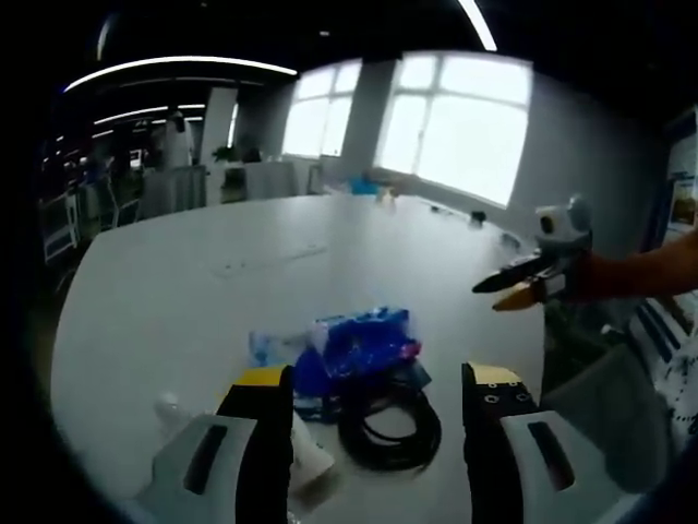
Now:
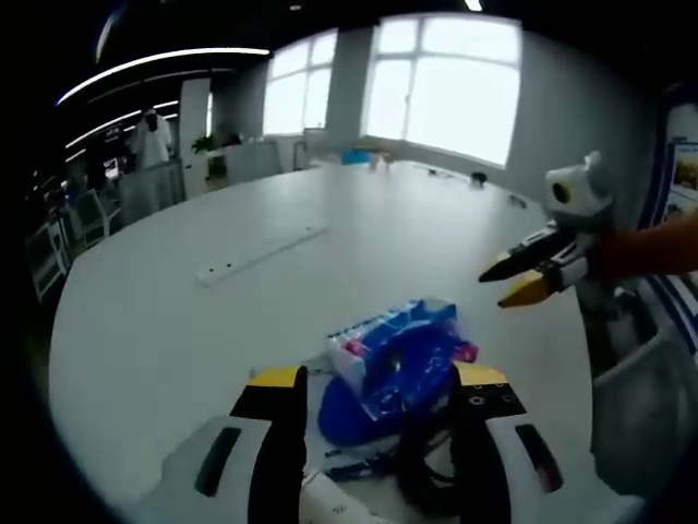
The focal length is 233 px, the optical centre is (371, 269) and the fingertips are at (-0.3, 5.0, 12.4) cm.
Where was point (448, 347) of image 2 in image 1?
[398, 341]
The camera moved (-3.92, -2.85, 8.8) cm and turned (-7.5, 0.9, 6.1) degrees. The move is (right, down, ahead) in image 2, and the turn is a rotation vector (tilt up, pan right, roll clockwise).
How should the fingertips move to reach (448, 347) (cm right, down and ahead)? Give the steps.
Match in image 1: (398, 341)
Lens distortion: too large to triangulate
Depth by eye ≈ 22.2 cm
Right of the camera ≈ 8.0 cm
Down from the camera ≈ 8.0 cm
From the fingertips = (right, down, depth) − fingertips = (8.0, 8.0, 22.2) − (-0.3, 5.0, 12.4) = (8.3, 3.0, 9.8) cm
Would the fingertips close on that exact spot? no
